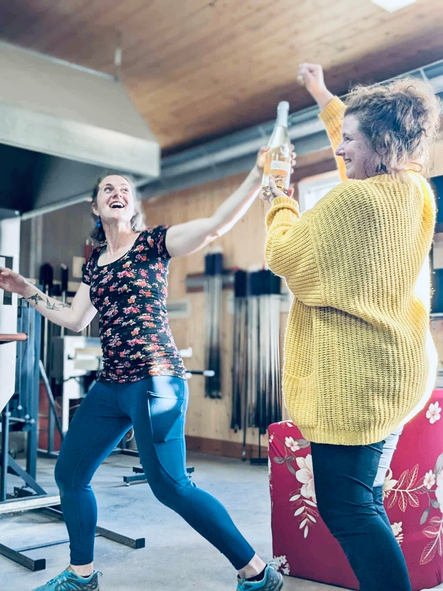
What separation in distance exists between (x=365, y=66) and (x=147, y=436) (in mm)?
3291

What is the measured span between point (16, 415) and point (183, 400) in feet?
7.02

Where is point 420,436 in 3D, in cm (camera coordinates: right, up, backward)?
(70, -49, -206)

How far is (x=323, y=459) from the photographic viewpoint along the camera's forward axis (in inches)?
49.8

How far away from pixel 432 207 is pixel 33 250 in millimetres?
5840

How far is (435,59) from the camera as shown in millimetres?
3939

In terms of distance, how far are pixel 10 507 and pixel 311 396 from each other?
75.5 inches

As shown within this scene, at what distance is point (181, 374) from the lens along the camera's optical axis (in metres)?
1.87

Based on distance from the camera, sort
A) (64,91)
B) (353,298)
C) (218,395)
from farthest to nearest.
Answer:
(218,395), (64,91), (353,298)

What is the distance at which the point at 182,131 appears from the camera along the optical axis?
17.4ft

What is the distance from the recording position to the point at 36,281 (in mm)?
6465

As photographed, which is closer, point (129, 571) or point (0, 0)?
point (129, 571)

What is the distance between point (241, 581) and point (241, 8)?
3065 millimetres

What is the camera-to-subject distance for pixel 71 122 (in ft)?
13.2

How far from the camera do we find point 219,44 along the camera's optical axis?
386 centimetres

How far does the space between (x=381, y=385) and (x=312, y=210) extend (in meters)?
0.41

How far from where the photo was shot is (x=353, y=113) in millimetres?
1350

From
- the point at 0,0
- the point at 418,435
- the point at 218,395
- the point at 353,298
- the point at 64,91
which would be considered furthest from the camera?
the point at 218,395

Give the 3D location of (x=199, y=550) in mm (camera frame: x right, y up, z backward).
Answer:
(-98, -1142, -2635)

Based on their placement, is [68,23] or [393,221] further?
[68,23]

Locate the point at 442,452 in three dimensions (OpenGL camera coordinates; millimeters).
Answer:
(789, -560, -2102)

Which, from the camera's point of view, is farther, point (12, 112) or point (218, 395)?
point (218, 395)

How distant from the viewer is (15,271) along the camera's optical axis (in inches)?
101
